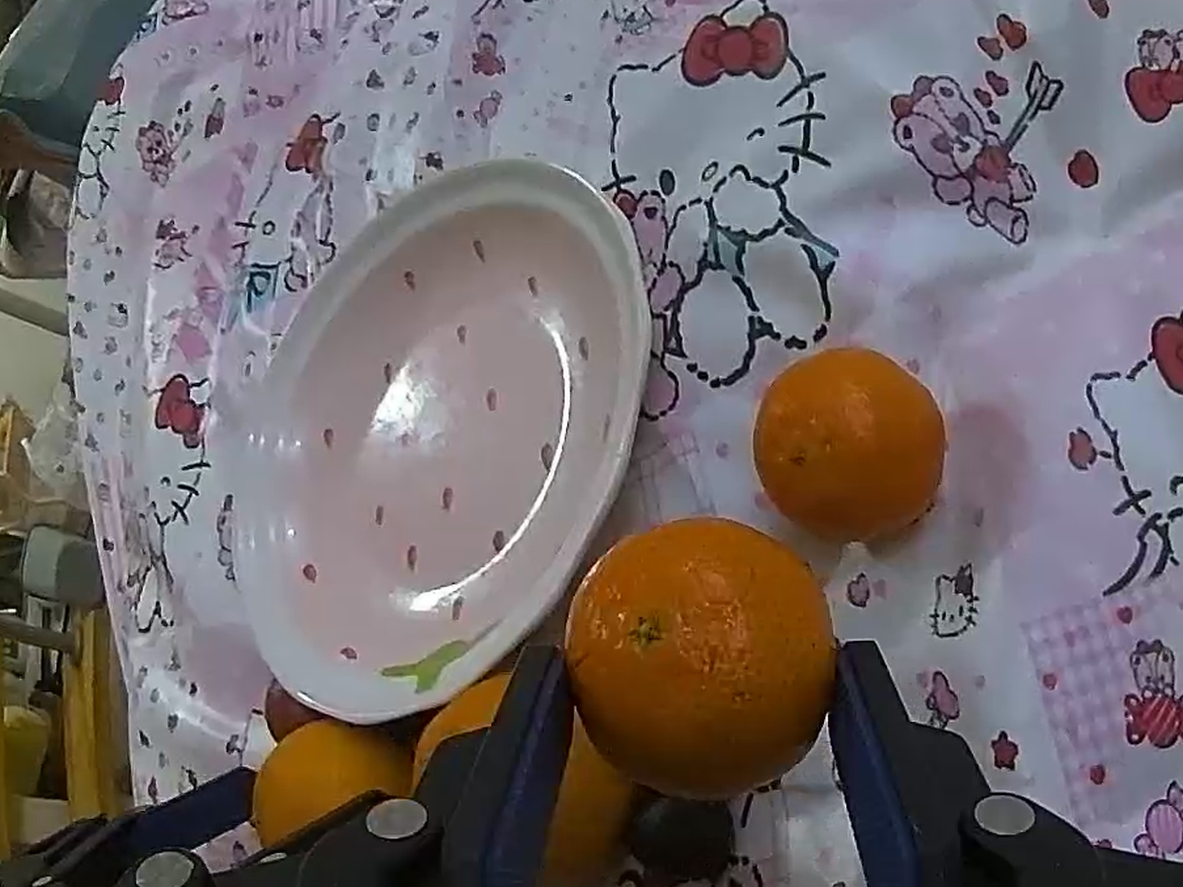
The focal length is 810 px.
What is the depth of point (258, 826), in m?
0.205
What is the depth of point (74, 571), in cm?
150.6
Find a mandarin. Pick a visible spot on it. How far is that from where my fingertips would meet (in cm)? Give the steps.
Where the fingertips would meet: at (707, 685), depth ≈ 12.9 cm
Mandarin: at (701, 653), depth ≈ 10.7 cm
Forward = object depth - fingertip depth = 10.7 - 12.9 = -2.2 cm
Right of the fingertips ≈ -0.1 cm
Down from the fingertips ≈ -1.1 cm
Total distance = √(forward² + right² + down²) = √((-2.2)² + (-0.1)² + (-1.1)²) = 2.5 cm
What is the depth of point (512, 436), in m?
0.261
